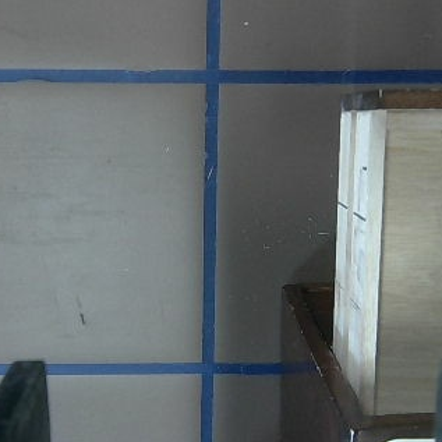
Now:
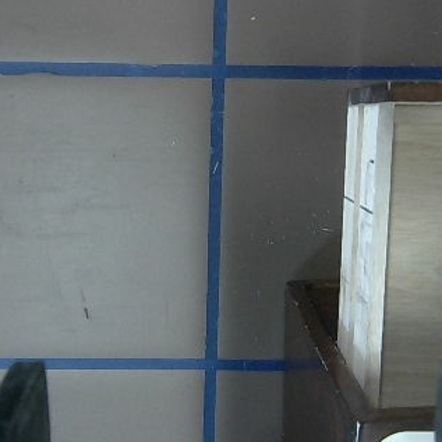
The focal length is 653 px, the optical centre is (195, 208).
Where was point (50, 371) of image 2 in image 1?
[48, 374]
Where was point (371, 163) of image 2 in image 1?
[364, 170]
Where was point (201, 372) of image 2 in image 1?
[198, 377]
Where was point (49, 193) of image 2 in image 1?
[44, 199]
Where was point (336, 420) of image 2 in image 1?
[331, 427]
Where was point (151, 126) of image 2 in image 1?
[145, 131]
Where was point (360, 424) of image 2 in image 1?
[354, 432]
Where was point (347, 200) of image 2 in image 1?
[341, 206]
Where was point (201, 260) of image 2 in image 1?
[197, 264]
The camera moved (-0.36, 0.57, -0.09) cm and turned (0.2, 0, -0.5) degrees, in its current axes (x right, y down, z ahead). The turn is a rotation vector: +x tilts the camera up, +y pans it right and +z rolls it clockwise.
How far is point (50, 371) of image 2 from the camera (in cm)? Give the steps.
Match in image 1: (48, 374)
Lens distortion: small
Corrected for the turn = (48, 374) rotated by (-0.2, 0, 0.5) degrees = (46, 375)
Parallax in x = 46 - 50 = -4 px, too small to triangulate
Depth ≈ 53.2 cm
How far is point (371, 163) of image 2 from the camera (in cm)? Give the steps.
Match in image 1: (364, 170)
Lens distortion: small
Corrected for the turn = (364, 170) rotated by (-0.2, 0, 0.5) degrees = (364, 174)
Parallax in y = 174 - 163 = 11 px
Pixels from centre = 174 - 208 = -34 px
Depth = (focal length × move down - pixels from centre × move ahead) / parallax = (653 × 0.57 - (-34) × (-0.09)) / 11 = (372.21 - 3.06) / 11 = 369.15 / 11 = 33.6 cm
